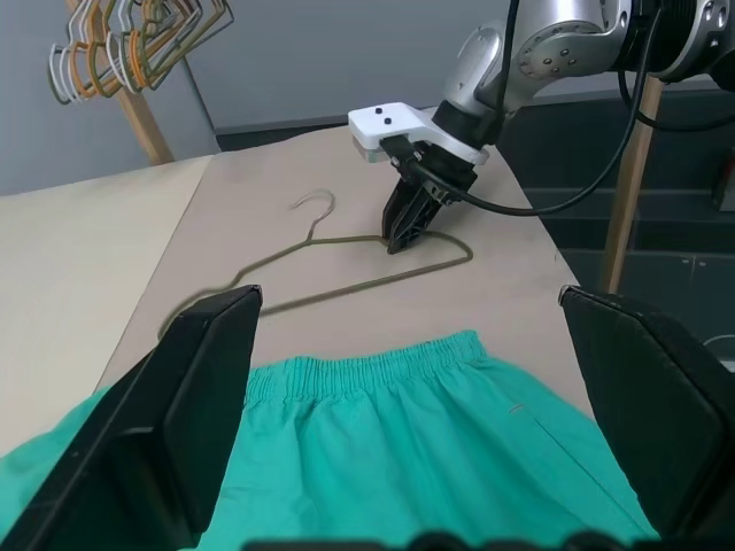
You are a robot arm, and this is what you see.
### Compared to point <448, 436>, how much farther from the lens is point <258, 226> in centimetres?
approx. 25.0 cm

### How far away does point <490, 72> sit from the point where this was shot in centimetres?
approx. 33.9 cm

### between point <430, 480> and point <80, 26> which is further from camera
point <80, 26>

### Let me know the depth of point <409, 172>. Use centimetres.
approx. 36.3 cm

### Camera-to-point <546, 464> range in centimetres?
approx. 22.3 cm

